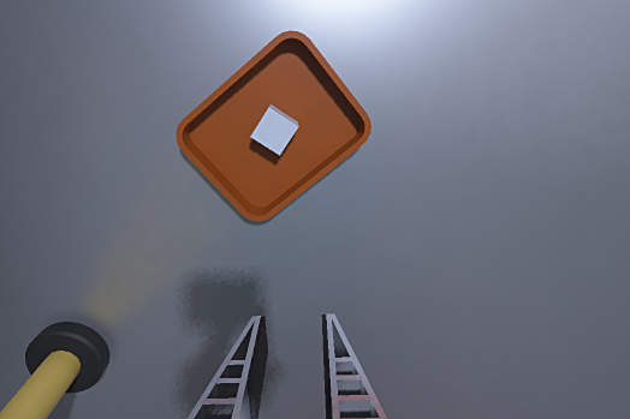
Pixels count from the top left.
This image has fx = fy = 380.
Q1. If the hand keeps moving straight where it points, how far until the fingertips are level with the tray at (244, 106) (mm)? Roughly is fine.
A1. Roughly 270 mm

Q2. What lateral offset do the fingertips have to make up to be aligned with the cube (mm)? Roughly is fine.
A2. Left by 29 mm

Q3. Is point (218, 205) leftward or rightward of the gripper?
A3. Left

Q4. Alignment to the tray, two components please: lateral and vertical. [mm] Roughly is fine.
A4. Left by 62 mm and up by 58 mm

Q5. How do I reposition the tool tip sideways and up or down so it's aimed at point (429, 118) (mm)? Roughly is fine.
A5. Right by 131 mm and up by 45 mm

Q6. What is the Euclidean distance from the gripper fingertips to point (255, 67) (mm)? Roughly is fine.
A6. Roughly 291 mm

